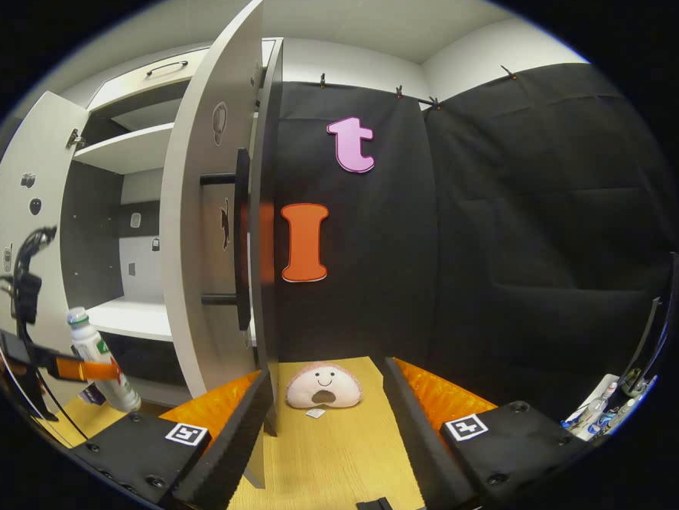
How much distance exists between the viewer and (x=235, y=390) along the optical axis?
106 millimetres

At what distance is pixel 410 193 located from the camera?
0.955 m

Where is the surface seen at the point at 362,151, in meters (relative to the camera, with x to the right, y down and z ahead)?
(0.100, -0.474, 0.904)

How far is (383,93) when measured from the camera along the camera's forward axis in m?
0.942

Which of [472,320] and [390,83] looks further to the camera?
[390,83]

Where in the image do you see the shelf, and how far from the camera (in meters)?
(134, 318), 0.377 meters

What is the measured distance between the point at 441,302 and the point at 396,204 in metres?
0.510

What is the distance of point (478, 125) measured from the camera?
78.4cm

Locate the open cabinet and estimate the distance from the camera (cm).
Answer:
[129, 235], 54.5 cm

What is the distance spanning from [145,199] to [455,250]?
3.782 feet

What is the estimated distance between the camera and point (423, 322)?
98.1 cm

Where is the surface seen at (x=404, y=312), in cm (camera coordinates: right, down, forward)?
(27.3, 26.7, 95.8)

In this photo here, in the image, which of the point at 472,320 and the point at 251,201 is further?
the point at 472,320

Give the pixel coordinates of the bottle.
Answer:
(99,357)

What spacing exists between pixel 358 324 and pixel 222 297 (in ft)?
2.652

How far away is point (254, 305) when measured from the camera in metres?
0.366

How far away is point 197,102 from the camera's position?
0.118m

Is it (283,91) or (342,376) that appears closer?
(342,376)

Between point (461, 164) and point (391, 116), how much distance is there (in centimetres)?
40.1

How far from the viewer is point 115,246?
0.511 meters
